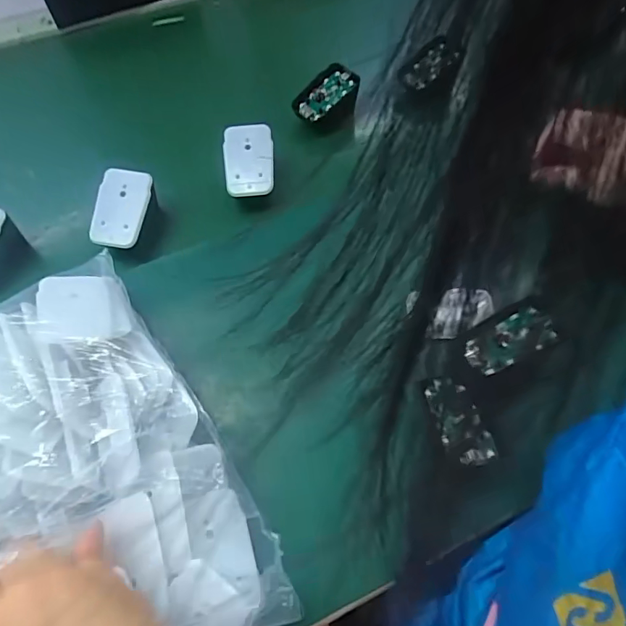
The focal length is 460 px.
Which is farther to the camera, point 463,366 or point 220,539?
point 463,366

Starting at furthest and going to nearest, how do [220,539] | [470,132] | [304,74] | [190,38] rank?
[304,74], [190,38], [470,132], [220,539]

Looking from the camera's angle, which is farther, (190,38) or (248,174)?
(190,38)

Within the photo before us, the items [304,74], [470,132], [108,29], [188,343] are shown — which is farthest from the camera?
[304,74]

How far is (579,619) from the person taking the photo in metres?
0.165

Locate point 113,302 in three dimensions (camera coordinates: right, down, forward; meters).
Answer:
(-0.147, -0.008, 0.339)

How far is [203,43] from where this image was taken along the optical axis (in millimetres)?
660

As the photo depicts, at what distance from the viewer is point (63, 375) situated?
0.939ft

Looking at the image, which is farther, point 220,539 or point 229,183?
point 229,183

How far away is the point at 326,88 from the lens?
0.481 metres

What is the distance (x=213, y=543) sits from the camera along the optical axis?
27.8 centimetres

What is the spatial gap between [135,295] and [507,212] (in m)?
0.378

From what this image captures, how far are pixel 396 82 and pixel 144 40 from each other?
349 mm

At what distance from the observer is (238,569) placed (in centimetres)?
27.6

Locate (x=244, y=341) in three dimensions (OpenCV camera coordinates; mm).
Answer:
(-58, 24, 389)

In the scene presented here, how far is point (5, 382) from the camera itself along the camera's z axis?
26.6 centimetres

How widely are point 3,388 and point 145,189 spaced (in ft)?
0.667

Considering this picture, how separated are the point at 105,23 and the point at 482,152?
48.6 centimetres

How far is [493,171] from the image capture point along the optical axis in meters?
0.523

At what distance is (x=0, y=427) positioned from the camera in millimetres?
261

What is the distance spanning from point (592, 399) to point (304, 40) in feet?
2.133

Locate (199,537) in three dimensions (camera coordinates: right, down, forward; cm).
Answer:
(-6.8, 13.5, 27.7)

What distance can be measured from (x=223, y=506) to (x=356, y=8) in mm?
739
